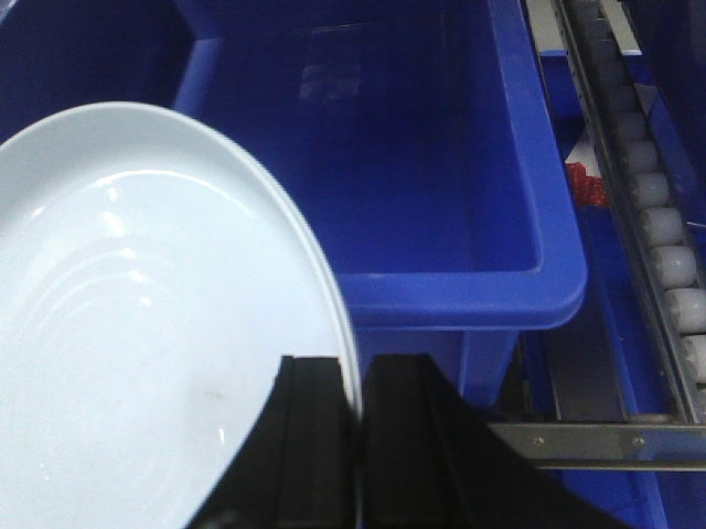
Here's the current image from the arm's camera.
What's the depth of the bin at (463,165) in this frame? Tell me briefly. 0.454 meters.
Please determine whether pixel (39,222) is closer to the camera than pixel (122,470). no
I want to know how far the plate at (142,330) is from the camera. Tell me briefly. Looks like 0.158 meters.
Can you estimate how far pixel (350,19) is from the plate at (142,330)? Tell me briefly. Approximately 0.537 meters.
